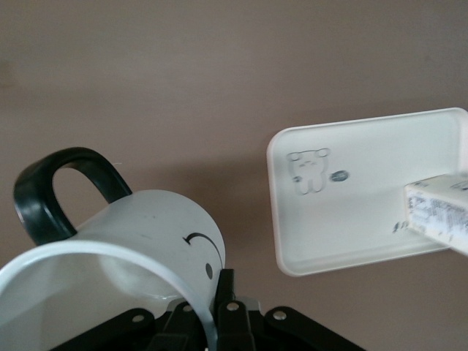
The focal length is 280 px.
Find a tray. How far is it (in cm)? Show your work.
Pixel: (338, 175)
Endpoints: (364, 119), (381, 260)
Size in pixels = √((381 − 364)² + (260 − 119)²) = 142 px
True size ≈ 22.3 cm
Depth = focal length × true size / size in pixels = 280 × 22.3 / 142 = 44.0 cm
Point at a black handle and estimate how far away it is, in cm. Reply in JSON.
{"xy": [46, 223], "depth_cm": 11.0}
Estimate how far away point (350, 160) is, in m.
0.41
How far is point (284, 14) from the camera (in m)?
0.36
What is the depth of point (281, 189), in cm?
40.4
